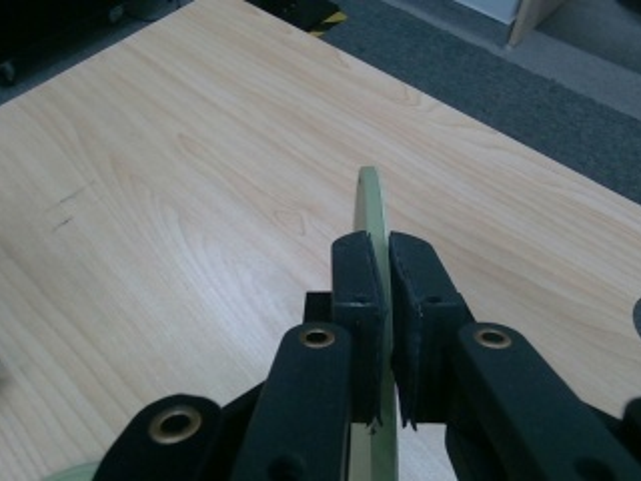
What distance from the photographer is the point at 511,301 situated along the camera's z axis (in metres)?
0.288

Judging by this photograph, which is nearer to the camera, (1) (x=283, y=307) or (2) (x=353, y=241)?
(2) (x=353, y=241)

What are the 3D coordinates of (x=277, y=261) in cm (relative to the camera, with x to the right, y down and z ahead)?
(-3.0, 1.5, 31.4)

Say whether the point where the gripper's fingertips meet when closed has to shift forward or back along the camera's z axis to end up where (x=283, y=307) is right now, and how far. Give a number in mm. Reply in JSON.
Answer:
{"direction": "forward", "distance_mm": 183}

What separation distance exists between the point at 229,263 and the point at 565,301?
23.4cm

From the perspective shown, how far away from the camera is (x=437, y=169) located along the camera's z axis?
353 millimetres

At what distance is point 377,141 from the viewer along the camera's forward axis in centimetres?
37.2

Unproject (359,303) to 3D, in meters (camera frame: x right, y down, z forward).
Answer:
(0.007, 0.011, 0.077)

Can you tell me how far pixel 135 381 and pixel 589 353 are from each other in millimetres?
285

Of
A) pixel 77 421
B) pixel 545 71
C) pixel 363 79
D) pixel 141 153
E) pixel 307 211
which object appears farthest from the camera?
pixel 545 71

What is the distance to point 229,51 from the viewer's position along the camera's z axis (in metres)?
0.450

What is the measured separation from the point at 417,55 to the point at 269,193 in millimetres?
1220

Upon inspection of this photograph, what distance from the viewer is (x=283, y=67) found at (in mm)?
432

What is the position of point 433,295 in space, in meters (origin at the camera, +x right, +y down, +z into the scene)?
(0.020, 0.010, 0.078)

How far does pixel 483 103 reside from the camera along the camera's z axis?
1246mm

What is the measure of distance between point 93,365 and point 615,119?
1.402 m

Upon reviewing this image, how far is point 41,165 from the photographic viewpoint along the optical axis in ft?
1.234

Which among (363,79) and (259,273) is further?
(363,79)

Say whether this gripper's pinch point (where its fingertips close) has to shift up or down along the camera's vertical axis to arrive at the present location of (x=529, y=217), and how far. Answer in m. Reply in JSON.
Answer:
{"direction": "up", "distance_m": 0.024}

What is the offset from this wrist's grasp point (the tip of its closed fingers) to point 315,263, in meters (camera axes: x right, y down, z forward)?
(-0.017, 0.010, 0.200)

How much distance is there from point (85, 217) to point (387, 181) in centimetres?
23.8

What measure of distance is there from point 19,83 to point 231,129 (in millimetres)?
1419

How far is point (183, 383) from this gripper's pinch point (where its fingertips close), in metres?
0.205

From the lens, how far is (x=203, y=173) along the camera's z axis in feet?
1.188

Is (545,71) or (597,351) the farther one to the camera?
(545,71)

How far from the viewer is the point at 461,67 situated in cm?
133.4

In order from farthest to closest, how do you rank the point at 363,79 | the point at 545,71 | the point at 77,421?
the point at 545,71 → the point at 363,79 → the point at 77,421
